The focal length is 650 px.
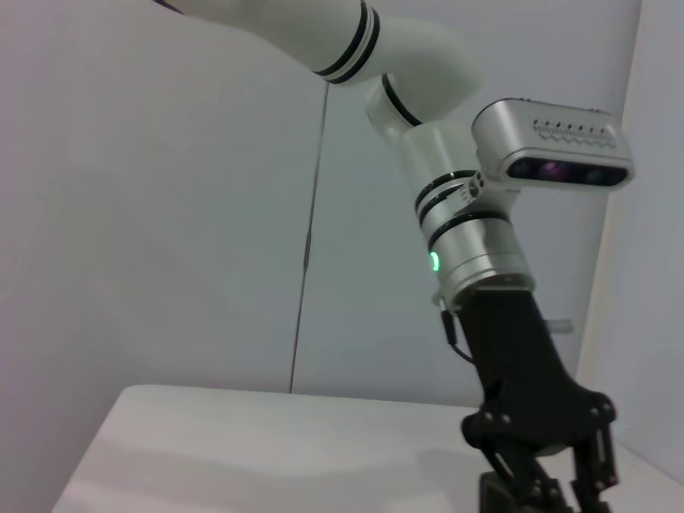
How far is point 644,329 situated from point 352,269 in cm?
34.2

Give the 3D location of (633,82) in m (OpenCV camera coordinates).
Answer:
(0.343, -0.213, 0.790)

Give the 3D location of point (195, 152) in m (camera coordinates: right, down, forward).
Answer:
(-0.174, -0.120, 0.733)

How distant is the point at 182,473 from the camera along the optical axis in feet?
1.750

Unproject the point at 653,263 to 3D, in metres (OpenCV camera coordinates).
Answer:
(0.343, 0.005, 0.736)

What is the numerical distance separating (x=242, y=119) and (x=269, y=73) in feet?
0.196

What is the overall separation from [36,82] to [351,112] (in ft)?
1.117

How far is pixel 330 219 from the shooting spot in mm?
767

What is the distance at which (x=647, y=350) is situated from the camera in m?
0.739

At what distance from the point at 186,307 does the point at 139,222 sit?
0.364ft

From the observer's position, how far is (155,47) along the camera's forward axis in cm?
70.7

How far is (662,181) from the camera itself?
28.68 inches

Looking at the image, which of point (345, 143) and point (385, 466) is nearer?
point (385, 466)

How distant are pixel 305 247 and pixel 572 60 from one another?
389 mm

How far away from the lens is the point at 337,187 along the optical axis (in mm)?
760

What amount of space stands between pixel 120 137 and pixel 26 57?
0.405ft

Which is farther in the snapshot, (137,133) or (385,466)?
(137,133)

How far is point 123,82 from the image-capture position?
71.0 centimetres

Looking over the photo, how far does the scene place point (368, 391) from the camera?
80.2 cm

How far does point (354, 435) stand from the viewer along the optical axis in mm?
658
